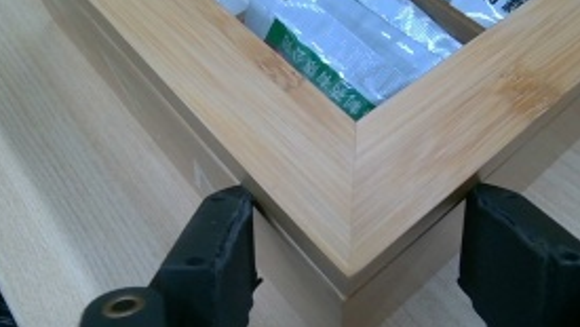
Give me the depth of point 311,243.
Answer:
85 mm
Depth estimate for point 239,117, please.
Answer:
98 mm
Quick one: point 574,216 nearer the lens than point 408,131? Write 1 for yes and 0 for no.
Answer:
0
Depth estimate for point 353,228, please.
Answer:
83 mm
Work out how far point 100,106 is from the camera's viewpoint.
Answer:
217 mm
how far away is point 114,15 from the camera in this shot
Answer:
111 mm
